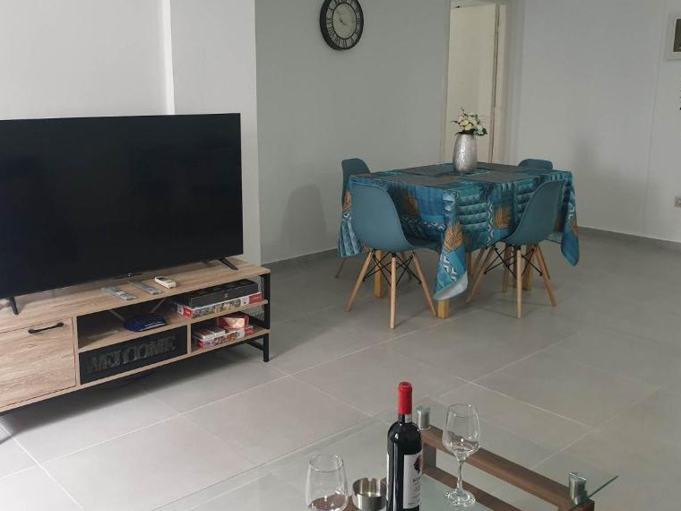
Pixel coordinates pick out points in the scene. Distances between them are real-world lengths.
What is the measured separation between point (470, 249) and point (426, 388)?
1.28 meters

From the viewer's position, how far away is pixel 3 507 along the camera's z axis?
8.28ft

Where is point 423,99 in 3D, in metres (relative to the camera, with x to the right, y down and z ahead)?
(0.78, -1.46, 6.63)

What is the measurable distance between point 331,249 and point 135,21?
3.01 metres

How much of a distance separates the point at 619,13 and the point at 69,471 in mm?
6169

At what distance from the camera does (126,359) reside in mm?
3271

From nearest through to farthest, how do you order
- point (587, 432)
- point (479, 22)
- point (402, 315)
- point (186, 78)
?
point (587, 432) < point (186, 78) < point (402, 315) < point (479, 22)

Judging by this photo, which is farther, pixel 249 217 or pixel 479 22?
pixel 479 22

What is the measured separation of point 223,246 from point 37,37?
1.37 metres

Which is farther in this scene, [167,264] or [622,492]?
[167,264]

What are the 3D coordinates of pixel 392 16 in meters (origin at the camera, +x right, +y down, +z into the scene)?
(0.46, -2.09, 6.14)

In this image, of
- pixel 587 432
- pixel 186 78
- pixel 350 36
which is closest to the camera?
pixel 587 432

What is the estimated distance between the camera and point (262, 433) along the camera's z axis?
3.09 m

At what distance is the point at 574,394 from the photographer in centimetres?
356

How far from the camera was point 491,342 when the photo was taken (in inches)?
166

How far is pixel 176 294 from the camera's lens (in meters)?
3.44

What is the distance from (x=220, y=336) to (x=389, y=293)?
1.79 m

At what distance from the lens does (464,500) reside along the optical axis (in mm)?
2097

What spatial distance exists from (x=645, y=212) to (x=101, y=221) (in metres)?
5.33

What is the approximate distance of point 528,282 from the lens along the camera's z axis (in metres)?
5.24

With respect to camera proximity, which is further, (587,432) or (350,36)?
(350,36)

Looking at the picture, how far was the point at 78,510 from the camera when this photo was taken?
2521 millimetres

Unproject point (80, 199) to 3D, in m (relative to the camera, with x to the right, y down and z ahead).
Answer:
(-1.18, -0.25, 3.13)
